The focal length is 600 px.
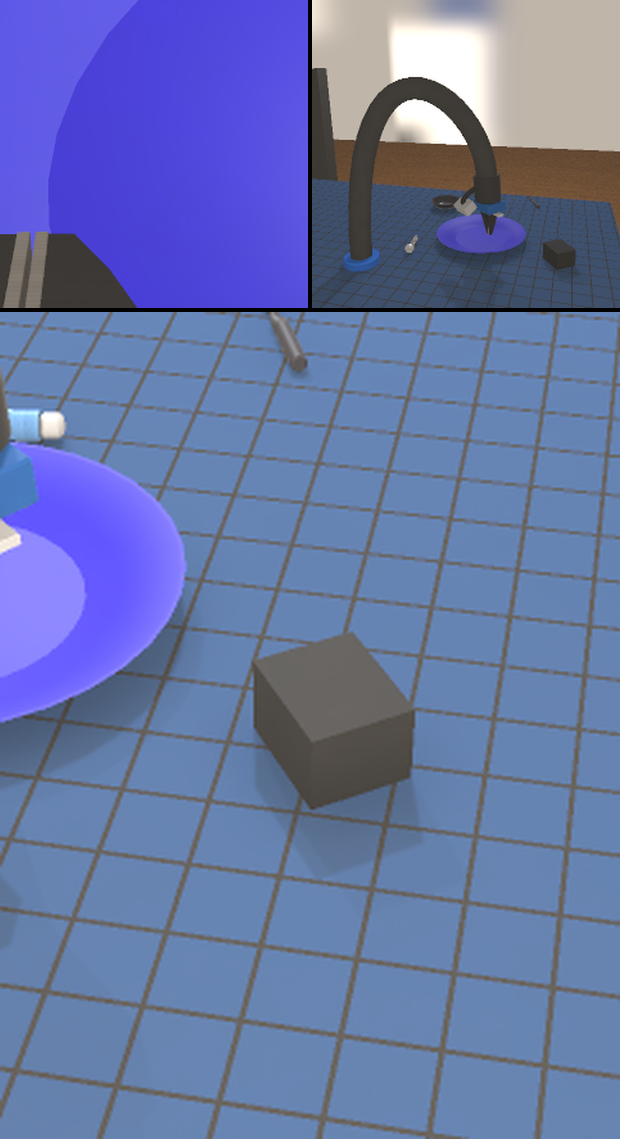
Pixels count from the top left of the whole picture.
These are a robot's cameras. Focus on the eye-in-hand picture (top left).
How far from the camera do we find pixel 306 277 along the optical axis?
6.40 inches

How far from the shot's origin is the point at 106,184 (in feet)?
0.476

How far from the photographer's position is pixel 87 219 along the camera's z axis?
0.492 feet

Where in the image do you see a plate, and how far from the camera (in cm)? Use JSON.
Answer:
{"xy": [176, 148], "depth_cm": 14.2}

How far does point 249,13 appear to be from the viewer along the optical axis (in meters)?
0.128

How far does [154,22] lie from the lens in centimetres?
12.8
